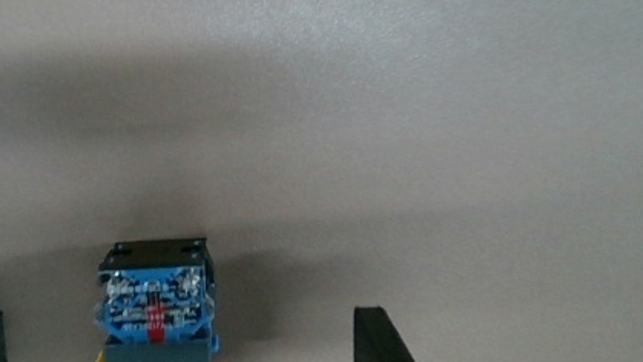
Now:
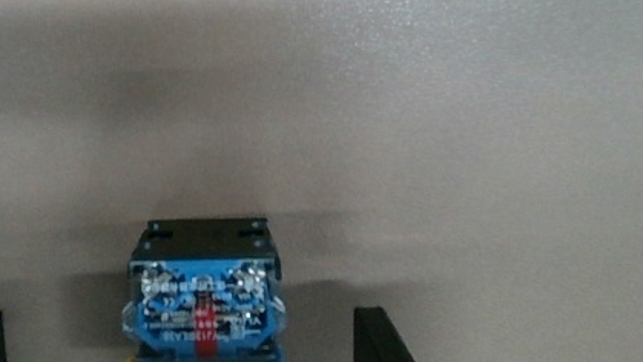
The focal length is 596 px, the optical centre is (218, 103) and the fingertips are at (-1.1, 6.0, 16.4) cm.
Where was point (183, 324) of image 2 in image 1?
[138, 317]
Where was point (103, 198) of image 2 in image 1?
[80, 223]
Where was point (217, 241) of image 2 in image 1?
[164, 255]
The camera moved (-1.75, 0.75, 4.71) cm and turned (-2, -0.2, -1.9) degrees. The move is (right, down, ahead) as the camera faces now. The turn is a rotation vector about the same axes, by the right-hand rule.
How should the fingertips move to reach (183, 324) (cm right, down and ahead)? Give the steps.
In image 1: (138, 317)
Lens distortion: small
Corrected for the turn = (138, 317) rotated by (2, 0.2, 1.9) degrees = (134, 291)
Disparity in x = 134 − 183 = -49 px
Pixels from centre = 134 − 218 = -84 px
Depth = (focal length × move right − pixels from centre × move ahead) / disparity = (596 × (-1.75) − (-84) × 4.71) / (-49) = (-1043 − (-395.64)) / (-49) = -647.36 / (-49) = 13.2 cm
Right of the camera = (x − centre x) × depth / focal length = (183 − 218) × 13.2 / 596 = -0.8 cm
Down from the camera = (y − centre y) × depth / focal length = (324 − 103) × 13.2 / 596 = 4.9 cm
Offset = (right, down, depth) − fingertips = (-0.8, 4.9, 13.2) − (-1.1, 6.0, 16.4) = (0.3, -1.1, -3.2) cm
Would the fingertips close on that exact spot? maybe
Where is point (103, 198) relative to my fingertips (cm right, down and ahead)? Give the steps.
In image 1: (80, 223)
Lens distortion: small
Corrected for the turn = (80, 223) rotated by (2, 0.2, 1.9) degrees = (80, 197)
Disparity in x = 80 − 103 = -23 px
Pixels from centre = 80 − 218 = -138 px
Depth = (focal length × move right − pixels from centre × move ahead) / disparity = (596 × (-1.75) − (-138) × 4.71) / (-23) = (-1043 − (-649.98)) / (-23) = -393.02 / (-23) = 17.1 cm
Right of the camera = (x − centre x) × depth / focal length = (103 − 218) × 17.1 / 596 = -3.3 cm
Down from the camera = (y − centre y) × depth / focal length = (198 − 103) × 17.1 / 596 = 2.7 cm
Offset = (right, down, depth) − fingertips = (-3.3, 2.7, 17.1) − (-1.1, 6.0, 16.4) = (-2.2, -3.3, 0.7) cm
Would the fingertips close on that exact spot? no
